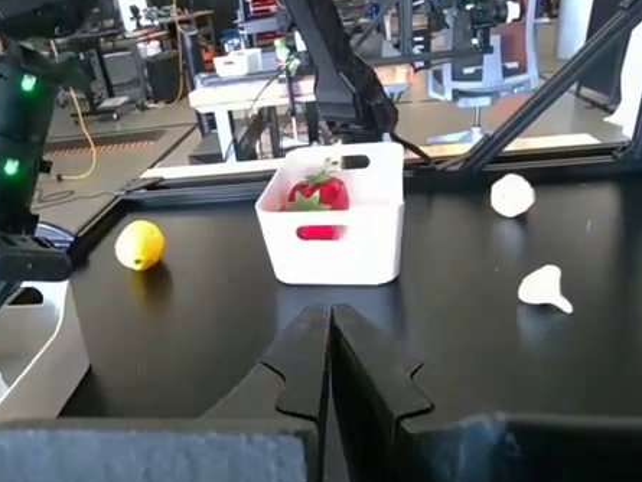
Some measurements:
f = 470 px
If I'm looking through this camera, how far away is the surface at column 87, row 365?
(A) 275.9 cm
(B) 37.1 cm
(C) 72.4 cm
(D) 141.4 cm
B

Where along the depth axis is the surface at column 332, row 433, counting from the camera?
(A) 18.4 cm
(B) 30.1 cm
B

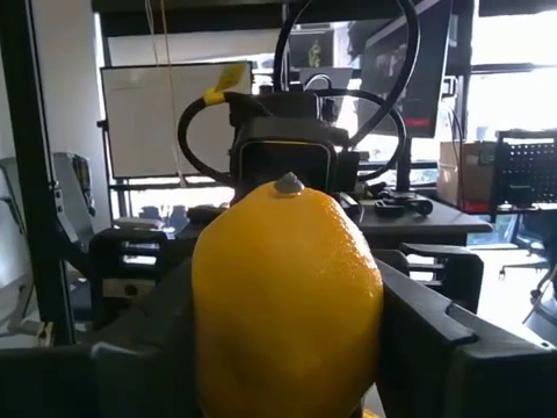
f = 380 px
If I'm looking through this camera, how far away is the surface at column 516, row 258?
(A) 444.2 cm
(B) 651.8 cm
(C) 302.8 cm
C

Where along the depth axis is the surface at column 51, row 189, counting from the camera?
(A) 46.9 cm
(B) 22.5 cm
A

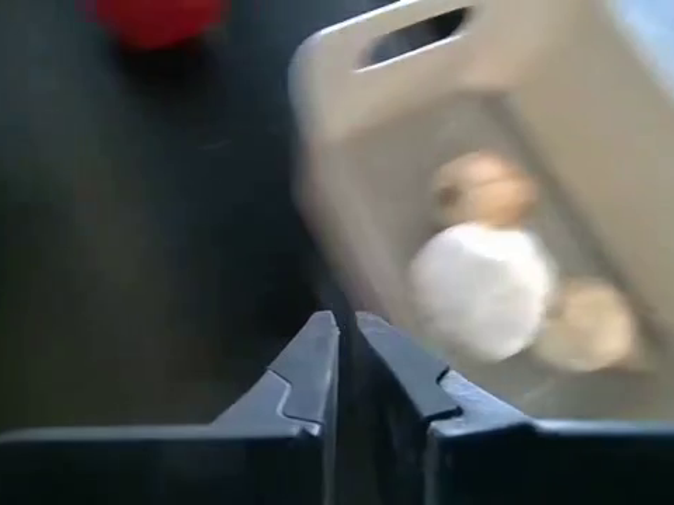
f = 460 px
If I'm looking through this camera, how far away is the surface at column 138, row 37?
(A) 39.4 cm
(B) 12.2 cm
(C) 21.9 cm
C

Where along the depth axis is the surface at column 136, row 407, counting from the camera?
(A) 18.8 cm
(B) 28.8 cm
A

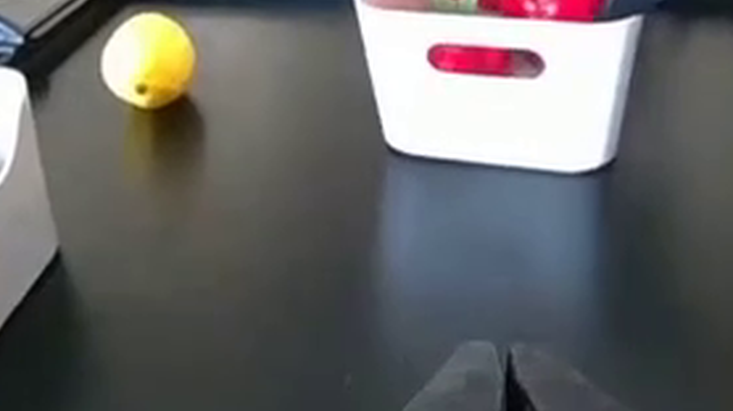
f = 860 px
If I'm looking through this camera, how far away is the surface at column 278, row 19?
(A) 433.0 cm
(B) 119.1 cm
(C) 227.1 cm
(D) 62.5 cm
D

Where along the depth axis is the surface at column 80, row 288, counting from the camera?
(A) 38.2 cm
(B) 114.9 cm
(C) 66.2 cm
A

